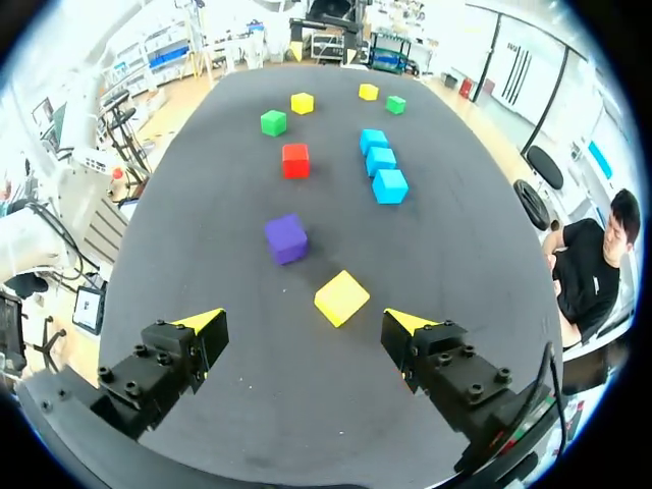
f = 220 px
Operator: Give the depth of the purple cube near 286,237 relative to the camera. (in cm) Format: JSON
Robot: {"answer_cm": 18.0}
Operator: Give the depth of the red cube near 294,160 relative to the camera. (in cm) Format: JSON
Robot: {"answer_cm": 23.4}
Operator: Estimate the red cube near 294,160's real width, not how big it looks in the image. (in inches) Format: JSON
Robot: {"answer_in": 1.2}
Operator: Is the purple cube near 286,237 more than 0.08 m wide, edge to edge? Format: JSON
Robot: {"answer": false}
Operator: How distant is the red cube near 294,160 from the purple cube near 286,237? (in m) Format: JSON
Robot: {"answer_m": 0.104}
